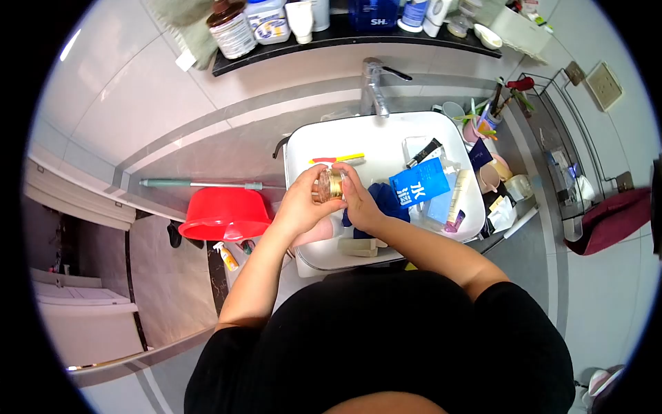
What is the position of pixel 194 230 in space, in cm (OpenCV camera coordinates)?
(-91.6, 14.1, 104.6)

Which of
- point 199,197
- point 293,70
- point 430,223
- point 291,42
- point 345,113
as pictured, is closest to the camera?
point 291,42

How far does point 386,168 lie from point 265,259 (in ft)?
1.427

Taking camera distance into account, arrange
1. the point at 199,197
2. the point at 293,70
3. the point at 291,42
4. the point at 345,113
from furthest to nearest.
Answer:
the point at 199,197
the point at 345,113
the point at 293,70
the point at 291,42

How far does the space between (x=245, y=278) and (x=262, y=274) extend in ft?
0.104

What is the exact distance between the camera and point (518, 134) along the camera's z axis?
20.61 inches

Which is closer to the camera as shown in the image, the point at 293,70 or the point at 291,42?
the point at 291,42

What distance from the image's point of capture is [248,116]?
0.546 metres

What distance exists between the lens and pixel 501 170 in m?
0.606

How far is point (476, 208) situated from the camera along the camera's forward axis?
49.8 centimetres

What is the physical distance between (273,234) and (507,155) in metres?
0.837

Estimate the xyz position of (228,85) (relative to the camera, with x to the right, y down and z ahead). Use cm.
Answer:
(-29.4, -30.6, 41.3)

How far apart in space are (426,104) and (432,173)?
30.7cm

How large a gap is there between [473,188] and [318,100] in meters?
0.494

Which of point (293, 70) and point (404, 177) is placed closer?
point (293, 70)

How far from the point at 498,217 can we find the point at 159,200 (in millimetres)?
1471

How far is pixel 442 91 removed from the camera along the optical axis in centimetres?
59.0

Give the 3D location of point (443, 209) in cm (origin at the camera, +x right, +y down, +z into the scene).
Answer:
(25.7, 0.6, 51.9)

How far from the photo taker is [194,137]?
0.534m

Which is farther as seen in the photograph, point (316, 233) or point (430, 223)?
point (430, 223)

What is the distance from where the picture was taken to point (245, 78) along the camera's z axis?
406 mm

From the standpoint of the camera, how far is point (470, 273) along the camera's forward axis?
27.1cm

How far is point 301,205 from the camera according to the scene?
1.073 feet
